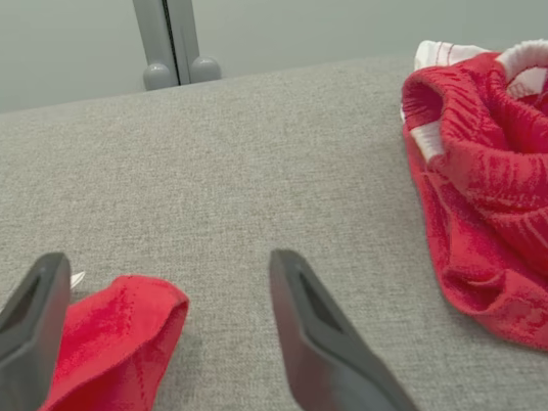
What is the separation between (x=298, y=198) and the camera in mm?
240

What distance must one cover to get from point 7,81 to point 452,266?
2.303ft

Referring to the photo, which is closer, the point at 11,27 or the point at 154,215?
the point at 154,215

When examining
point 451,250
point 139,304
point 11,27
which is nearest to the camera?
point 139,304

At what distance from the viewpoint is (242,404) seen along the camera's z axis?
163 millimetres

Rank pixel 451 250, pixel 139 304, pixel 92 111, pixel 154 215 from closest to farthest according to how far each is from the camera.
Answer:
1. pixel 139 304
2. pixel 451 250
3. pixel 154 215
4. pixel 92 111

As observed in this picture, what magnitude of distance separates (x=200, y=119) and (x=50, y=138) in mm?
100

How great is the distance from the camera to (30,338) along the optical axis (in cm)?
7.6

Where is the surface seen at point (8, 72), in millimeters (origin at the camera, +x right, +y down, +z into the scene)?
(-381, -198, 678)

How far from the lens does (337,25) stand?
0.702 metres

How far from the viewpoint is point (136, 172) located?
0.265 metres

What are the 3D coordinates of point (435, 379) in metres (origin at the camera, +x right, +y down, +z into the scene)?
(0.049, 0.055, 0.171)

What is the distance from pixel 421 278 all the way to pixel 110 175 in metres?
0.159

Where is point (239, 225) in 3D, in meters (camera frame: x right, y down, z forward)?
(-0.015, 0.009, 0.227)

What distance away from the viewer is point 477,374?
6.80 inches

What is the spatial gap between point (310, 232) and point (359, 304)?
1.63 inches

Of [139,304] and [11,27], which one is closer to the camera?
[139,304]

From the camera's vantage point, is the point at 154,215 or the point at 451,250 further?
the point at 154,215

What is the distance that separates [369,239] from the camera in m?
0.219

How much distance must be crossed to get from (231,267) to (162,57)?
22.49 inches

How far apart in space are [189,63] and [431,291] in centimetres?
59.3

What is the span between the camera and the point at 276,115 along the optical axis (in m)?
0.309

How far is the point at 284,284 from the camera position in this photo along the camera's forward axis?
0.098m
